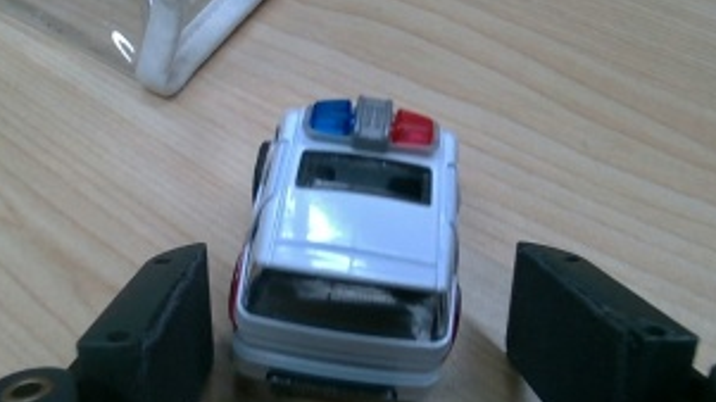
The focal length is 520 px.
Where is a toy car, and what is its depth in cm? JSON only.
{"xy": [346, 303], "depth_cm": 7.8}
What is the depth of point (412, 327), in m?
0.078
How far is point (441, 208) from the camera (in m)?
0.085
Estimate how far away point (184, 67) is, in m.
0.144
